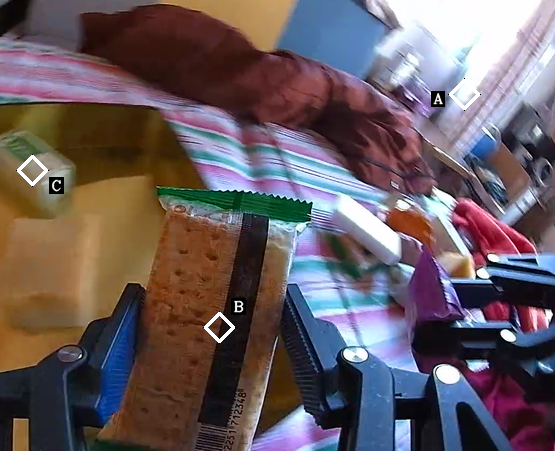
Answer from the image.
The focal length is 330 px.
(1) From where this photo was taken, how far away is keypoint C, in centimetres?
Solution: 18.5
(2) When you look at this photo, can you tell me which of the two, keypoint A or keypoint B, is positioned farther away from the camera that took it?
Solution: keypoint A
